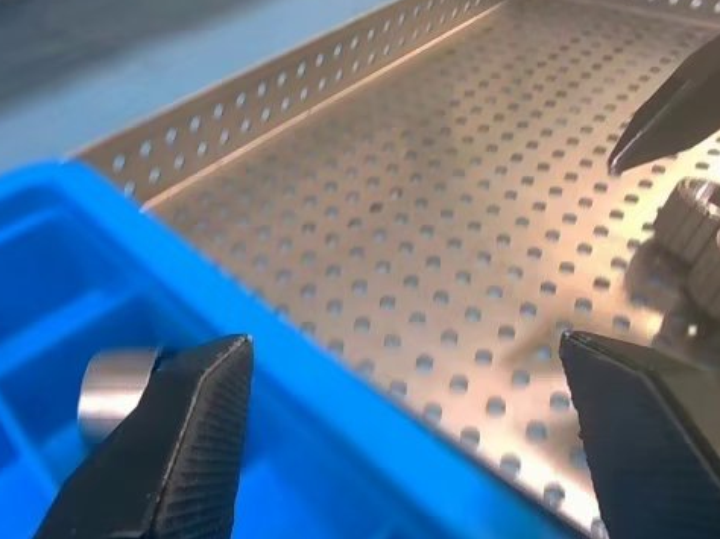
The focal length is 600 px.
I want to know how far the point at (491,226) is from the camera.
Somewhere near 0.271m.
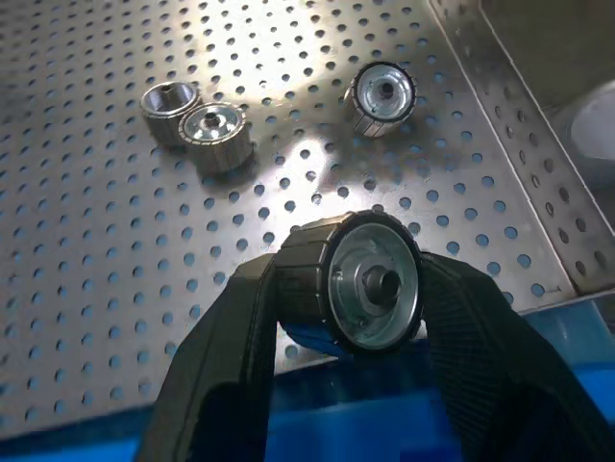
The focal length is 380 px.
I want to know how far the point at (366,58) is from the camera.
Somewhere near 0.240m.
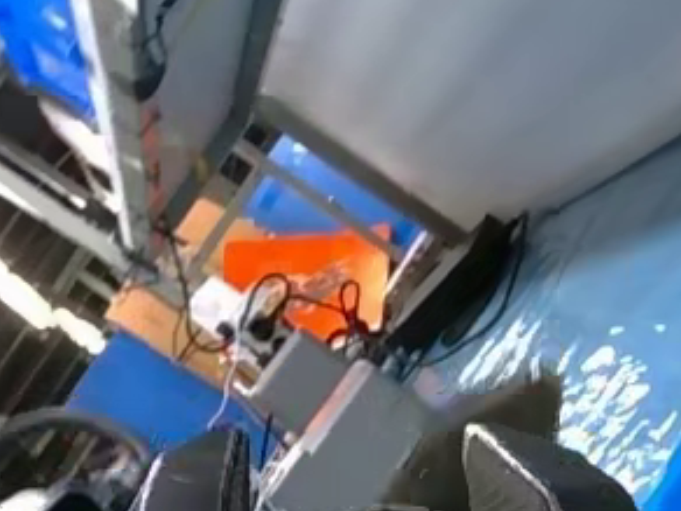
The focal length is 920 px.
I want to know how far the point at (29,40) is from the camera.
Somewhere near 0.796m.
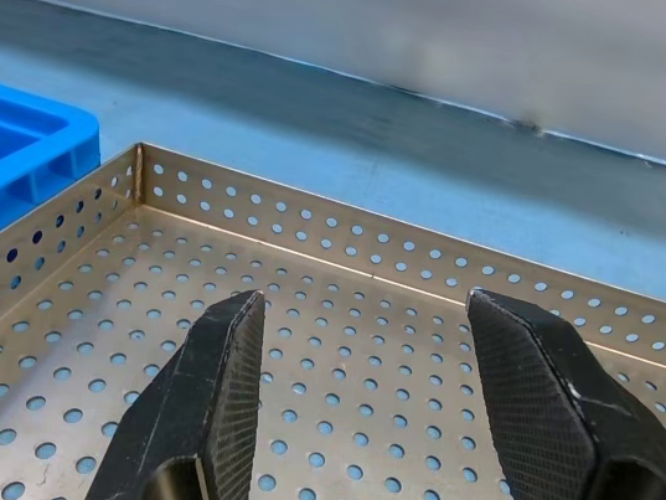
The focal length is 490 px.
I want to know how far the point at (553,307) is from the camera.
Somewhere near 0.278m.
